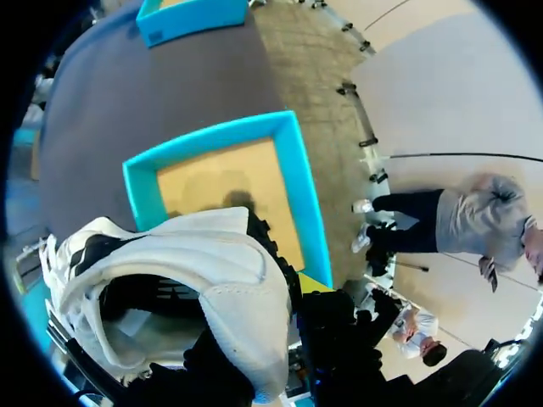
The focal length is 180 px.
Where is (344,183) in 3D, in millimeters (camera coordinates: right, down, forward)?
(493, -204, 1398)

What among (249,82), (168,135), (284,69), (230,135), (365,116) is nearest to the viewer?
(230,135)

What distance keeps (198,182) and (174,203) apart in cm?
7.6

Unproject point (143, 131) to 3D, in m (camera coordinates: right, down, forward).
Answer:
(-0.335, -0.186, 0.300)

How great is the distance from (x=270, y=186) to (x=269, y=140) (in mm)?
110

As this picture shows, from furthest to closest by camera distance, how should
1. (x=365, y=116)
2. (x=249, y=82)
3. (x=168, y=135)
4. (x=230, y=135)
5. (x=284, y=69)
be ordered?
(x=365, y=116) → (x=284, y=69) → (x=249, y=82) → (x=168, y=135) → (x=230, y=135)

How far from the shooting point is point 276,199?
42.0 cm

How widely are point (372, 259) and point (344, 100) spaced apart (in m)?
1.49

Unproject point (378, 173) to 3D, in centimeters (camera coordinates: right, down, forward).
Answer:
(87.8, -32.4, 146.6)

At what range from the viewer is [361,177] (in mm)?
1442

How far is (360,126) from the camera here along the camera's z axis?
1369 mm

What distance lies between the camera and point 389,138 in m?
1.18

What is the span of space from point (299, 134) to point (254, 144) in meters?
0.14

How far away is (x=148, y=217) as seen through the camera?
0.818 feet

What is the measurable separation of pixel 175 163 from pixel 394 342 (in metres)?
1.96

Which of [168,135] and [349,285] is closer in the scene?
[168,135]

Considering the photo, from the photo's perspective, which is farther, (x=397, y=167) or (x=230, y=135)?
(x=397, y=167)

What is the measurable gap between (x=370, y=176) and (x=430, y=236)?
820 millimetres

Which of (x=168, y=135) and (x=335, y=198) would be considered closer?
(x=168, y=135)

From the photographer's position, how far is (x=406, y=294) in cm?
149.4

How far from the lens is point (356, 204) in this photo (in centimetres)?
143.2

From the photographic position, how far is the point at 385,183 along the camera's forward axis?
4.814ft

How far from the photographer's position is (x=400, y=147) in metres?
1.11
